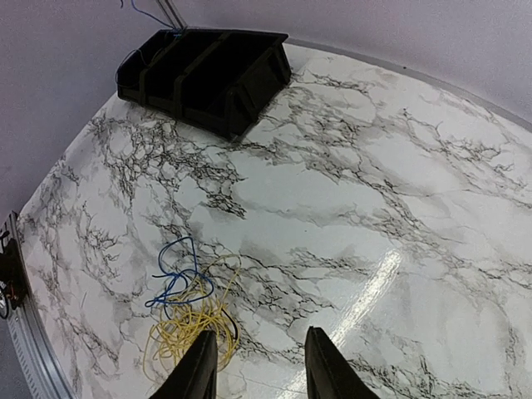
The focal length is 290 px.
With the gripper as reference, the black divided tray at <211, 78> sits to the left.
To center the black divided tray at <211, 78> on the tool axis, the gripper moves 7.9cm left and 7.0cm up.
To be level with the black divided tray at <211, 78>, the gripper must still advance 43.1cm.
